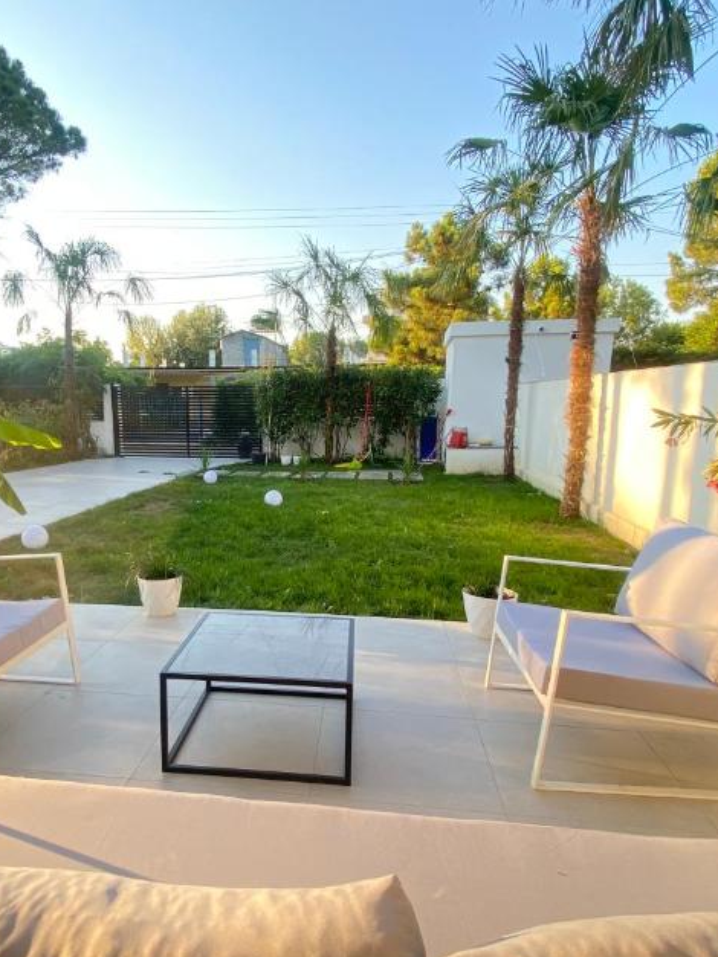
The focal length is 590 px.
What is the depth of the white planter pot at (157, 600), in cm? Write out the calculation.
Opposite edges: (137, 583), (182, 583)
Real span ~ 31.6 cm
Apparent span = 182 - 137 = 45 px
Distance from the camera = focal length * real span / apparent span = 590 * 31.6 / 45 = 414.3 cm
